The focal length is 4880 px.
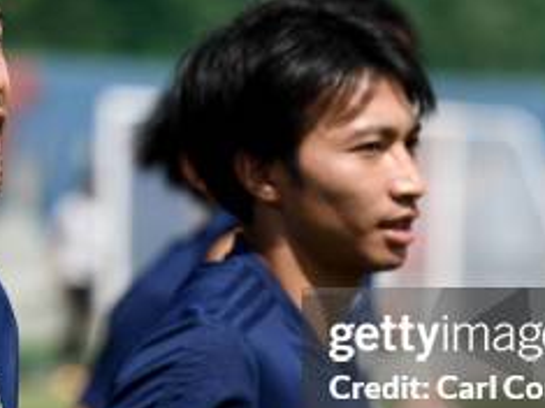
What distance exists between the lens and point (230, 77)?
895 cm

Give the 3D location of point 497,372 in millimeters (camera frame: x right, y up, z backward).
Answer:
(443, -331, -9634)

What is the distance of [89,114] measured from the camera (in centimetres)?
3602

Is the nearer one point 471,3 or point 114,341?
point 114,341

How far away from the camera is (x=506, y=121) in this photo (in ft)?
132

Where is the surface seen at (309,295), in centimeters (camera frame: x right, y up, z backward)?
(7, -16, -867)

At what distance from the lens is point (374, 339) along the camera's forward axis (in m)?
9.45

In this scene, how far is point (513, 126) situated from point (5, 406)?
1300 inches

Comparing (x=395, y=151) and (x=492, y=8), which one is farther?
(x=492, y=8)

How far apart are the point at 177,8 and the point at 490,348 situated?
1065 inches

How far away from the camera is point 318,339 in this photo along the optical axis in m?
8.54

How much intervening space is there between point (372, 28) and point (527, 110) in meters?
31.5

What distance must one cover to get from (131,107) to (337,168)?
27.6 m

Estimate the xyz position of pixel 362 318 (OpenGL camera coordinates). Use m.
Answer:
(0.18, -0.22, -9.50)

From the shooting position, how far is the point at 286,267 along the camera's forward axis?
8.75 meters

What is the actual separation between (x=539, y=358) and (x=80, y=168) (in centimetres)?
2675

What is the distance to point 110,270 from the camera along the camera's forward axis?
117ft

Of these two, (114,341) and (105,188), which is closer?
(114,341)

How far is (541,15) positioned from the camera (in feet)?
135

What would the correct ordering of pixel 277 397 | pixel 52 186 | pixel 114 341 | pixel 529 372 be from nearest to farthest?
pixel 277 397 → pixel 529 372 → pixel 114 341 → pixel 52 186

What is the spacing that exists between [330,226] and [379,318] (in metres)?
1.82

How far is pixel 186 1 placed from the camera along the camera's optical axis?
36.7 m

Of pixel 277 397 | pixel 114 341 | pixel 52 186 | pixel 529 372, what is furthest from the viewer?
pixel 52 186
